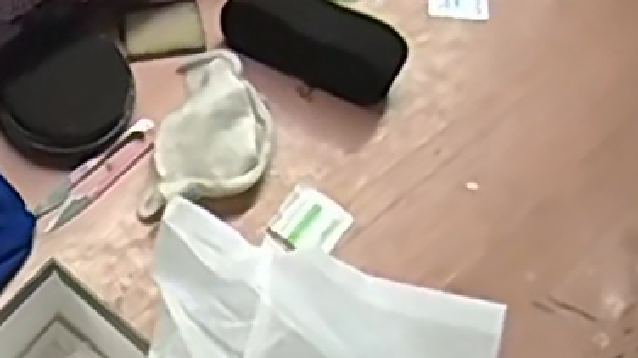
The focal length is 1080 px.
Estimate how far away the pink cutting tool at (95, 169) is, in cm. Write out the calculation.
Opposite edges: (36, 225), (154, 128)
Physical size parallel to the image plane ~ 10.3 cm
Apparent size = sqrt((154 - 36)**2 + (225 - 128)**2) = 153 px
Depth = focal length * physical size / apparent size = 1080 * 10.3 / 153 = 72.7 cm
